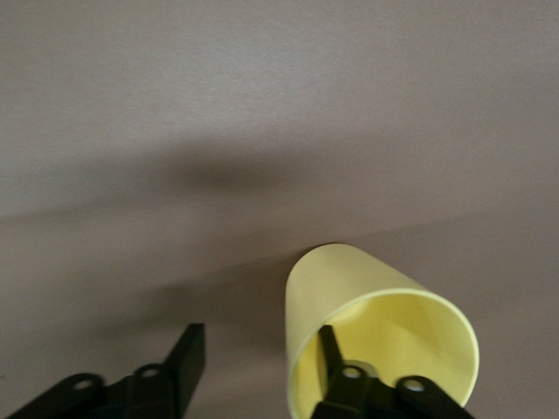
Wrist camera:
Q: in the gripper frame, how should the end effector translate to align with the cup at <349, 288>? Right by 0.038m, then up by 0.034m
